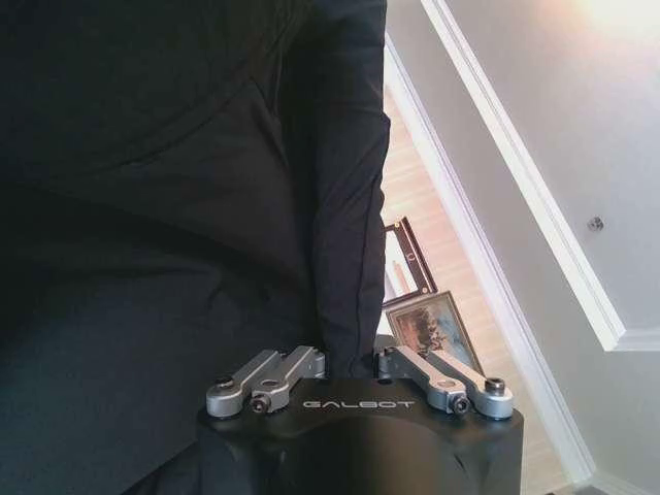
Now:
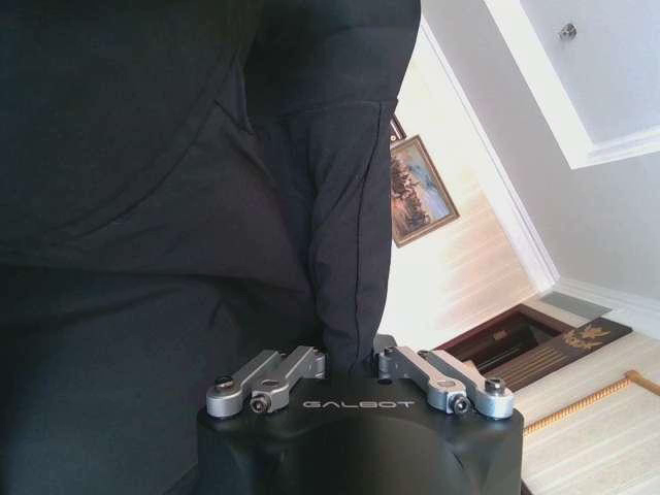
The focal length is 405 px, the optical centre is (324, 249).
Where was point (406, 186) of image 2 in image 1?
[433, 338]
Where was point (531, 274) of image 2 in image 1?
[564, 460]
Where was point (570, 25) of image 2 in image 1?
[597, 218]
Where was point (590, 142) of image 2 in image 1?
[622, 326]
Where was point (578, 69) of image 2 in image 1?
[606, 257]
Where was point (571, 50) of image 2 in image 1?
[600, 240]
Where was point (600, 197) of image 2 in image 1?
[638, 386]
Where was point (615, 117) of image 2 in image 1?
[647, 307]
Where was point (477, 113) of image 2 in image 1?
[509, 280]
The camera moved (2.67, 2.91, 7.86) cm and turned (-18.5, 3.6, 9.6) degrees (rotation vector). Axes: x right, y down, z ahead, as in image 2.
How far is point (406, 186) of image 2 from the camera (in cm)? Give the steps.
In image 1: (433, 338)
Lens distortion: small
Corrected for the turn = (433, 338) rotated by (18.5, -3.6, -9.6) degrees = (407, 189)
Parallax in y = 189 - 186 = 3 px, too small to triangulate
Depth by eye ~ 360.0 cm
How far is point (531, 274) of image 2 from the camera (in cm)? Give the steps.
In image 1: (564, 460)
Lens distortion: small
Corrected for the turn = (564, 460) rotated by (18.5, -3.6, -9.6) degrees = (529, 275)
Parallax in x = 529 - 531 = -2 px, too small to triangulate
Depth by eye ~ 362.8 cm
